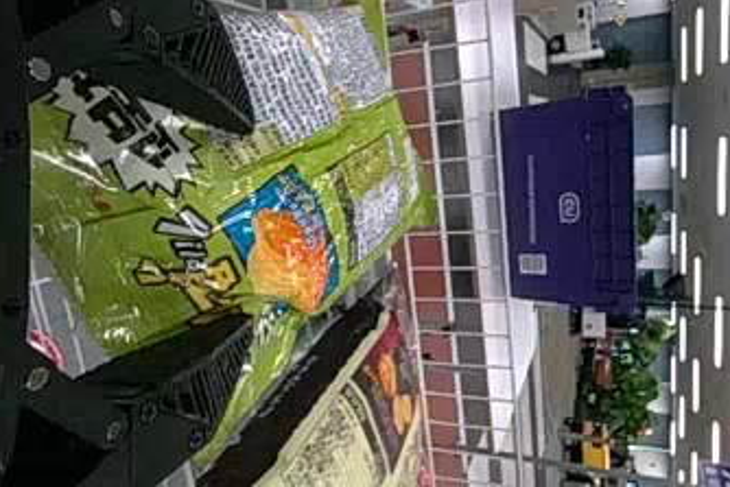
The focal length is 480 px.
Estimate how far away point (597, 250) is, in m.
1.136
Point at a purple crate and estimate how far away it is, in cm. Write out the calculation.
Location: (569, 252)
Edge pixels: (565, 102), (570, 305)
Span in the image = √((570 - 565)² + (305 - 102)²) = 203 px
Actual span ≈ 49.9 cm
Distance from the camera = focal length × actual span / span in the image = 480 × 49.9 / 203 = 118.0 cm
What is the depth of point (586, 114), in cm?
107.8
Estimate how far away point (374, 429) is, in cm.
24.9
